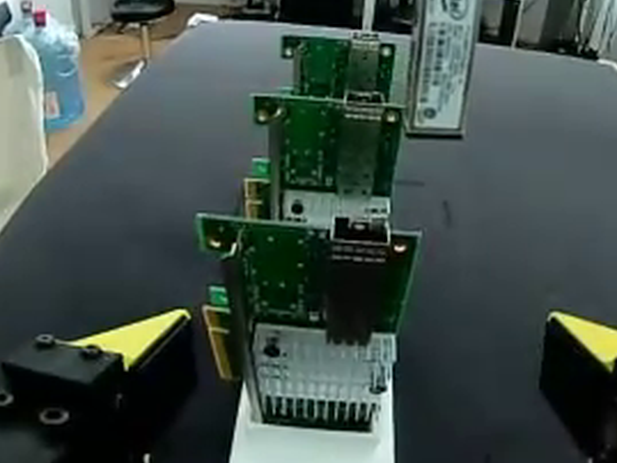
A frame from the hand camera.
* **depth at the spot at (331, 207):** 8.7 in
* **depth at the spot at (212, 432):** 9.3 in
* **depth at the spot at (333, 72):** 10.1 in
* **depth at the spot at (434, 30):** 3.7 in
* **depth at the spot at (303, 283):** 6.0 in
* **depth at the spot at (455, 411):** 9.7 in
